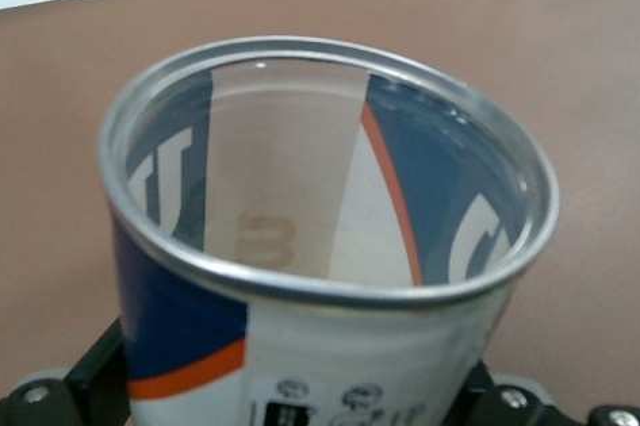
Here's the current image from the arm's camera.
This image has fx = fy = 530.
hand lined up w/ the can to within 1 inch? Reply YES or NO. NO
